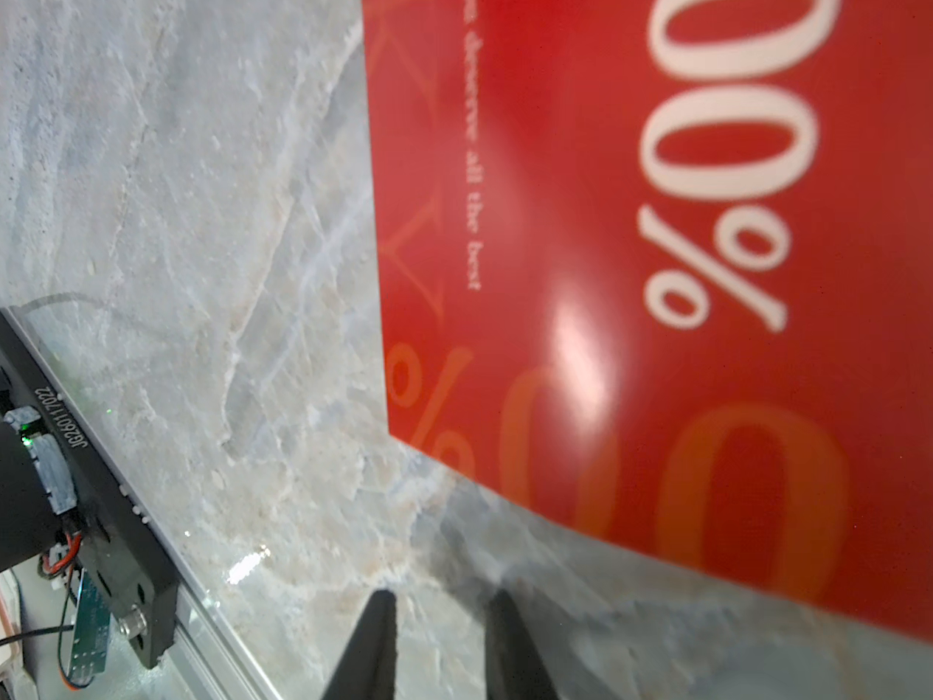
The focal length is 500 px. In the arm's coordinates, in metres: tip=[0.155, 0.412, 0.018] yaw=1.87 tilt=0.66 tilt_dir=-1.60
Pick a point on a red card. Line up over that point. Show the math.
Red card: at (778, 163)
Spot straight below the gripper: (472, 595)
Offset right in the image: about 0.042 m
Offset up in the image: about 0.077 m
Image right, in the arm's axes = (cos(yaw), sin(yaw)) = (cos(1.87), sin(1.87)) = (-0.295, 0.956)
Image up, in the arm's axes = (-sin(yaw), cos(yaw)) = (-0.956, -0.295)
Move = offset right * image right + offset up * image up = 0.042 * (-0.295, 0.956) + 0.077 * (-0.956, -0.295) = (-0.086, 0.017) m
New position = tip + move = (0.155, 0.412) + (-0.086, 0.017) = (0.069, 0.429) m
Distance to move = sqrt((-0.086)^2 + 0.017^2) = 0.088 m
Lined up before moving (within 0.02 m)? 0.088 >= 0.02, so no
